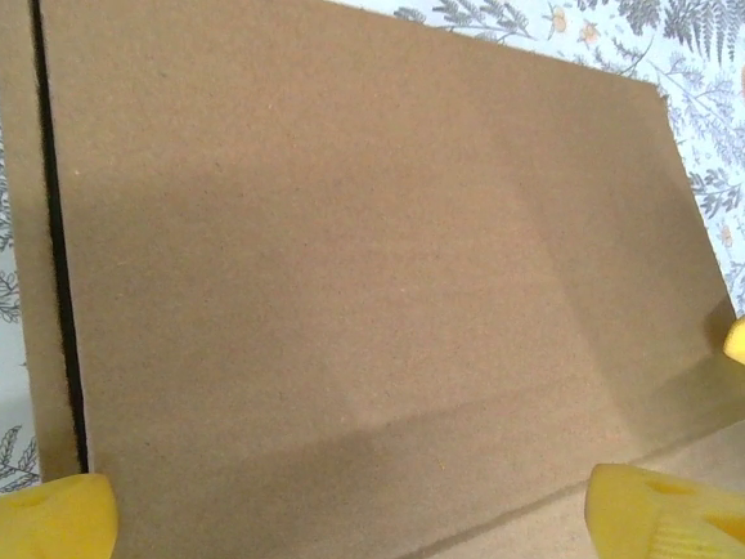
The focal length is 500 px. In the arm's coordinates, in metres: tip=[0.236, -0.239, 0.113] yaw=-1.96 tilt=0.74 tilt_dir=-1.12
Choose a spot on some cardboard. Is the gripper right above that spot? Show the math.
Cardboard: pixel (398, 282)
Going straight down, the gripper lands at: (278, 461)
Gap right in the picture ≈ 0.042 m
Gap up in the picture ≈ 0.046 m
Picture right, in the arm's axes = (cos(yaw), sin(yaw)) = (cos(-1.96), sin(-1.96)) = (-0.379, -0.925)
Picture up, in the arm's axes = (-sin(yaw), cos(yaw)) = (0.925, -0.379)
Move = gap right · picture right + gap up · picture up = 0.042 · (-0.379, -0.925) + 0.046 · (0.925, -0.379) = (0.027, -0.056) m
Goal = tip + move = (0.236, -0.239) + (0.027, -0.056) = (0.263, -0.295) m
Distance to move = √(0.027² + (-0.056)²) = 0.062 m
Lined up (within 0.02 m)? 0.062 ≥ 0.02, so no
